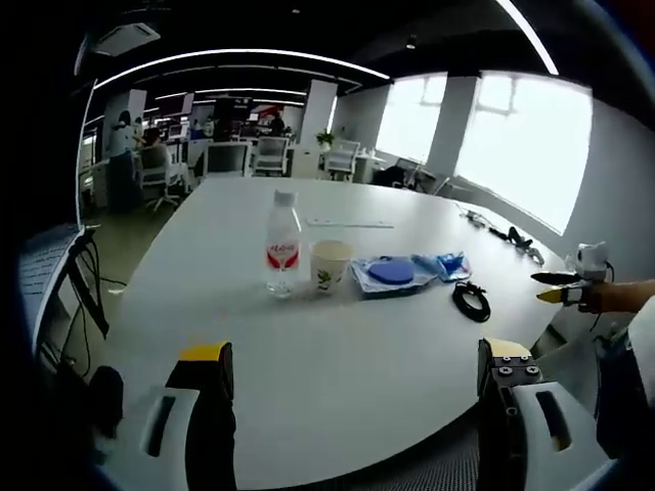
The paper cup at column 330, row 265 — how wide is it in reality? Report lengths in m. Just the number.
0.062
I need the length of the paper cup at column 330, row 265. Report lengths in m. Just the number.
0.092
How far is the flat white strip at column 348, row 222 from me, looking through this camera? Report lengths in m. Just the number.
0.692
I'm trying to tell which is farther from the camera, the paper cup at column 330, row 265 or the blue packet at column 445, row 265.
blue packet
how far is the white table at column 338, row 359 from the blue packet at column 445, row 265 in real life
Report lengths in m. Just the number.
0.376
